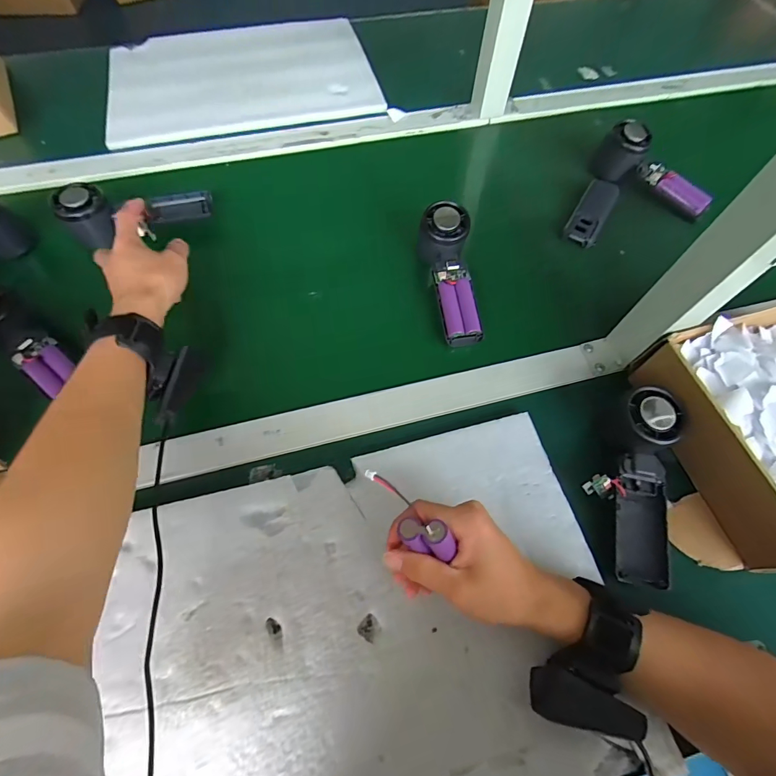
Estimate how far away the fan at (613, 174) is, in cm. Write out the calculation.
Opposite edges: (577, 244), (664, 164)
True size ≈ 15.0 cm
Apparent size = sqrt((664 - 577)^2 + (244 - 164)^2) = 118 px
Focal length ≈ 400 px
Distance from the camera = focal length * true size / apparent size = 400 * 15.0 / 118 = 50.8 cm
